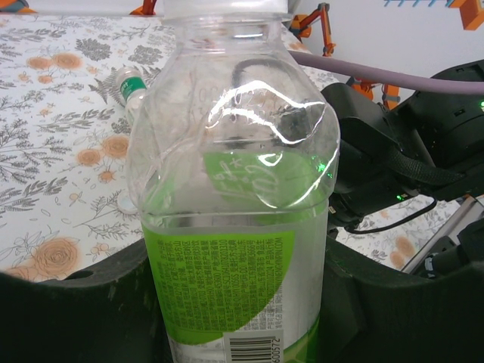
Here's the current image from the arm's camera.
[request] Suppose a haze effect is added that grows stronger toward the top of the picture; which of the bottle at (232, 153) or the barcode looks hazier?
[reply] the bottle
[request] Which is safer from a crop that removes the top part of the photo, the barcode or the bottle at (232, 153)?
[reply] the barcode
